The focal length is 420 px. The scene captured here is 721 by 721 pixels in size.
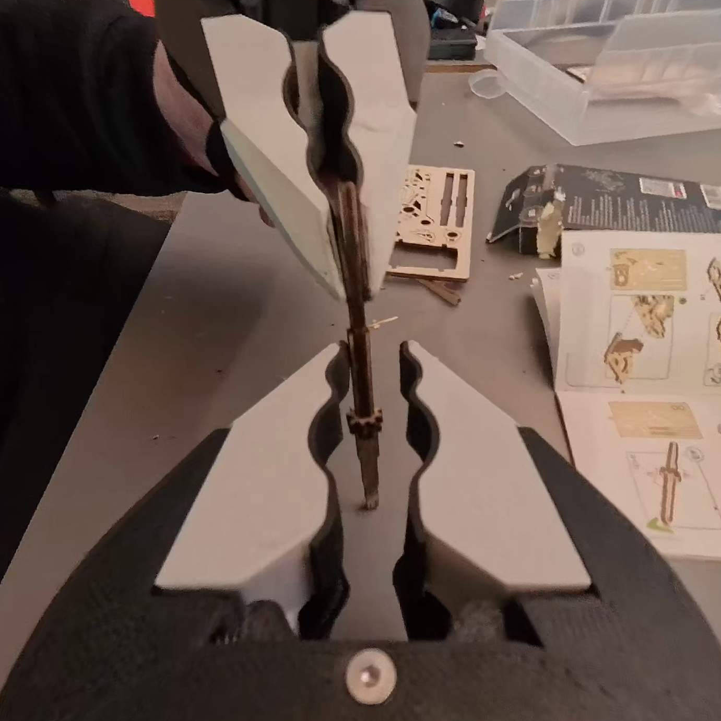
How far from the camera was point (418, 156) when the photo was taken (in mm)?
422

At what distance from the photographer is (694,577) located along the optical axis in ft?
0.544

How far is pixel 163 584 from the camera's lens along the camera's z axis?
6.2cm

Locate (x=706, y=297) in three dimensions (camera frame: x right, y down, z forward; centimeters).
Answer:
(18.7, -3.3, 22.2)

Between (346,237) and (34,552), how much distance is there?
0.190 m

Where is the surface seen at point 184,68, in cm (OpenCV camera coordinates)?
(-5.4, -8.9, 13.8)

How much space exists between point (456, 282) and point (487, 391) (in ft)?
0.314

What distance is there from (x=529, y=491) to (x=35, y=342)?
0.961ft

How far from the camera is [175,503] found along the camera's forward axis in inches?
2.98

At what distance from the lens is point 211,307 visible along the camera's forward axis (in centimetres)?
28.5

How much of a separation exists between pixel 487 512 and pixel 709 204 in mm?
352

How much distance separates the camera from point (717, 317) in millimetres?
220

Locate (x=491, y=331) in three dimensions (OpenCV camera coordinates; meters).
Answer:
(0.084, -0.017, 0.264)

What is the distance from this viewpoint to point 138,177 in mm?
255

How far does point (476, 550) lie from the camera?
0.215 feet

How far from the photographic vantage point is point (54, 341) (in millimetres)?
262
